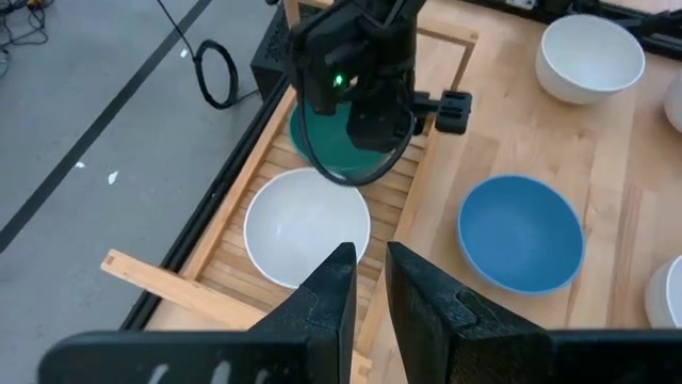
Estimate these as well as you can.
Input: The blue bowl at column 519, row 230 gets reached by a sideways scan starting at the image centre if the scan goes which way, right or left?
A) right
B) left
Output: A
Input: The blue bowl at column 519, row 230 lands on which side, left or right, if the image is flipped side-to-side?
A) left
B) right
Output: A
